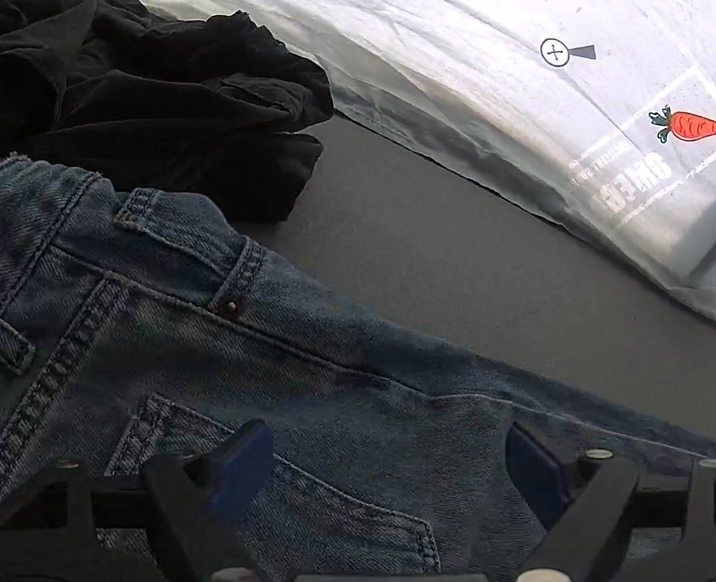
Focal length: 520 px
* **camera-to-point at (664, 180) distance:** 43.2 cm.
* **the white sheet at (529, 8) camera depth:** 39.9 cm.
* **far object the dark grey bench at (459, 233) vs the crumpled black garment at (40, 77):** The dark grey bench.
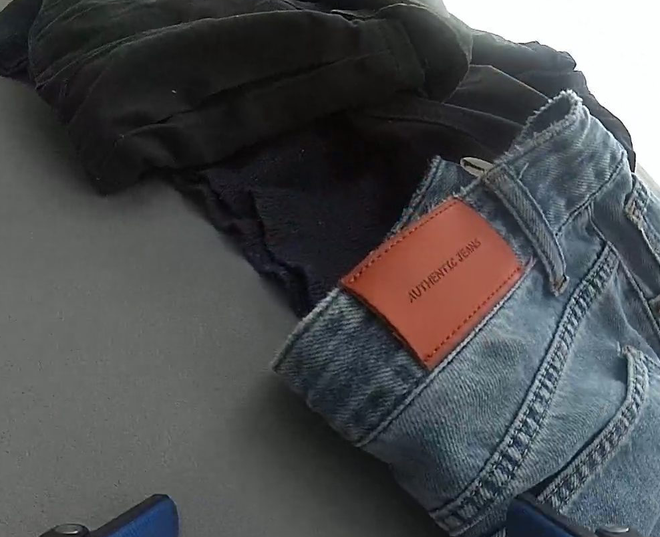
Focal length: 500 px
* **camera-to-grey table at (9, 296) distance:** 17.3 cm.
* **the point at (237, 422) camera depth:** 17.5 cm.
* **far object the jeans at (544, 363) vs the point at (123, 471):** The jeans at (544, 363).
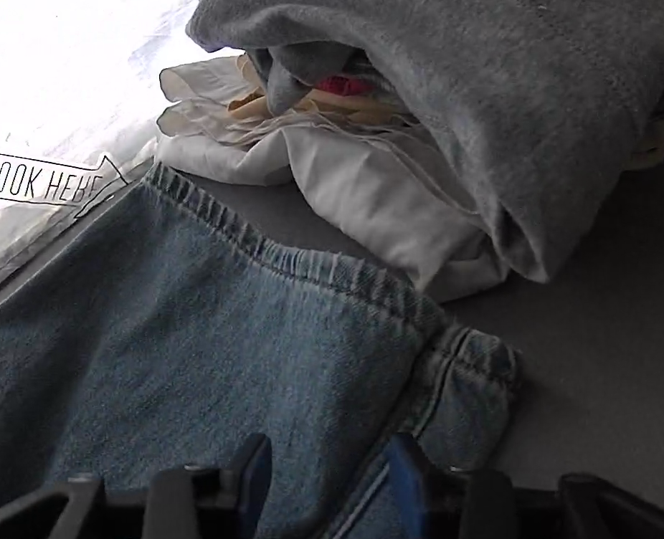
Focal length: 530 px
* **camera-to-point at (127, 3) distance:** 39.1 cm.
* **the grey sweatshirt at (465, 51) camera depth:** 13.4 cm.
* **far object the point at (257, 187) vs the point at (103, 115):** The point at (103, 115).
